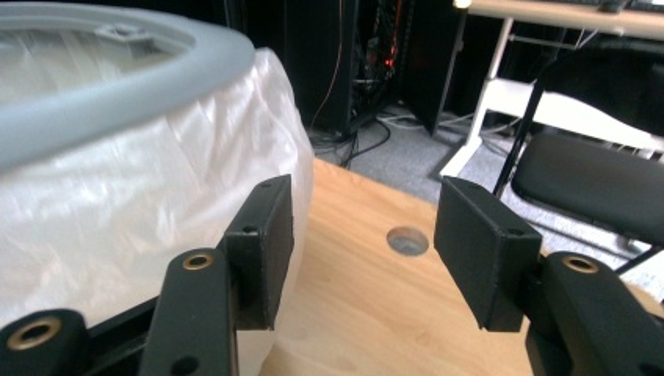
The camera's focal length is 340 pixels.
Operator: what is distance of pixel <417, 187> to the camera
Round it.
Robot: 5 feet
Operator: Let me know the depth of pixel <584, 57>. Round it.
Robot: 2 feet
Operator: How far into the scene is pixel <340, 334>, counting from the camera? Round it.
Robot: 1 foot
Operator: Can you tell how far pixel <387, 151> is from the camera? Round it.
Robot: 6 feet
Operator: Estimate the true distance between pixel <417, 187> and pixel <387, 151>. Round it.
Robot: 1 foot
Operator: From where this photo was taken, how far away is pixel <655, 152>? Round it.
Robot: 5 feet
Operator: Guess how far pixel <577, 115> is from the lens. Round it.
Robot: 5 feet
